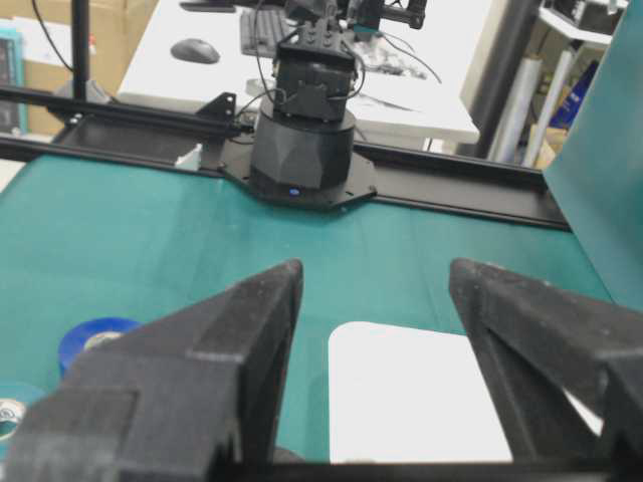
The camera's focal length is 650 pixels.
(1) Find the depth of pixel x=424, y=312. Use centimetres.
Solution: Approx. 66.3 cm.
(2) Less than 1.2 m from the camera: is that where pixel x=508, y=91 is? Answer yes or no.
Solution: No.
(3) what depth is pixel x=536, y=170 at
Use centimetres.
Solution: Approx. 100.9 cm.
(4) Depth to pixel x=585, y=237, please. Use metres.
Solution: Approx. 0.836 m.
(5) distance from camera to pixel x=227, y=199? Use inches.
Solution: Approx. 31.5 in.
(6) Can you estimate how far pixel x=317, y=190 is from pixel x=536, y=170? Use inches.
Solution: Approx. 15.4 in.
